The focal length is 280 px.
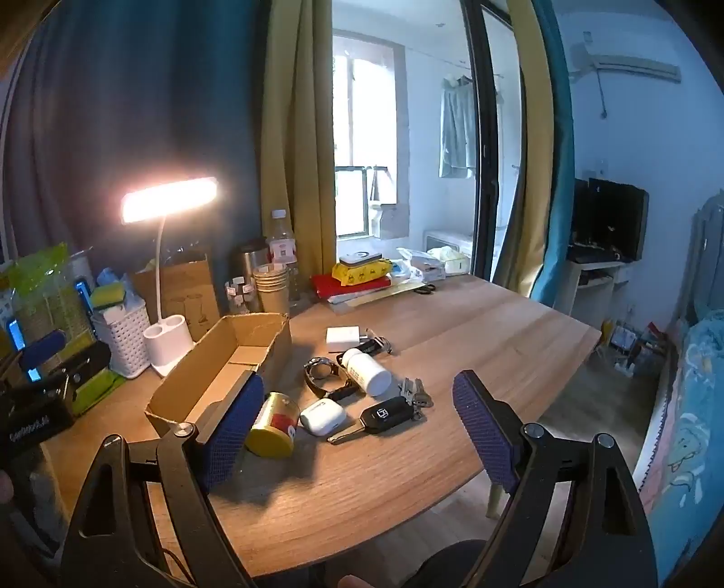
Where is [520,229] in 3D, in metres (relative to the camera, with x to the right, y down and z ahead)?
(0.727, -0.296, 1.078)

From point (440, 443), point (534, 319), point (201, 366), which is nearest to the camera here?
point (440, 443)

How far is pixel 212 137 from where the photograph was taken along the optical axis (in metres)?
0.466

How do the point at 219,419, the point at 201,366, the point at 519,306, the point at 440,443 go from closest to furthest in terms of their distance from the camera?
the point at 219,419
the point at 440,443
the point at 201,366
the point at 519,306

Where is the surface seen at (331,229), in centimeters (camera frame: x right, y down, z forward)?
(-6.5, -16.7, 69.3)

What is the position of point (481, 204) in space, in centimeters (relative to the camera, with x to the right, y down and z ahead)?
(55.8, -41.3, 112.6)

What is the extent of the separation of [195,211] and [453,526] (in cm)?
112.5

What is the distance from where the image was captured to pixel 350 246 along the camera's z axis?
8.161 feet

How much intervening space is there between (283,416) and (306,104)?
62.1 cm

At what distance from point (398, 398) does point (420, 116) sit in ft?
8.366

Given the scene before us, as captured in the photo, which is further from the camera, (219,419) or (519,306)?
(519,306)

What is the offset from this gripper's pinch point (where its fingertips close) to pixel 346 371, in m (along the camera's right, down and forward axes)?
(-0.018, 0.076, 0.279)

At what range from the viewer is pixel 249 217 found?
0.587 m

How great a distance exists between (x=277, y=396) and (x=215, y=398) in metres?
0.137

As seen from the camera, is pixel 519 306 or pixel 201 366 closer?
pixel 201 366

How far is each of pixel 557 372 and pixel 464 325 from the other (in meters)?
0.215

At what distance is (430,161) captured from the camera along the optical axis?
237.0 cm

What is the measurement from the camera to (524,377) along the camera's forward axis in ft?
1.220

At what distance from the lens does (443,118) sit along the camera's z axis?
172.6cm

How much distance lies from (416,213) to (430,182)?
338mm

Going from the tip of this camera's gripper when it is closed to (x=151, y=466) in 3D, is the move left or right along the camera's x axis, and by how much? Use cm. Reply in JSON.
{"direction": "left", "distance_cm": 6.1}

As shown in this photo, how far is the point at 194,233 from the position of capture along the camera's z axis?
51.7cm

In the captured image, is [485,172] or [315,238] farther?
[485,172]

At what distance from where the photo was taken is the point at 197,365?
363mm

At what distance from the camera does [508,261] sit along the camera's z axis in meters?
1.141

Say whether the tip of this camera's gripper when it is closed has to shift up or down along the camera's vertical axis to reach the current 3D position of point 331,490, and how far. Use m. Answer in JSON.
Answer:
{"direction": "down", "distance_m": 0.166}

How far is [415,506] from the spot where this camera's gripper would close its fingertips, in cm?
20.2
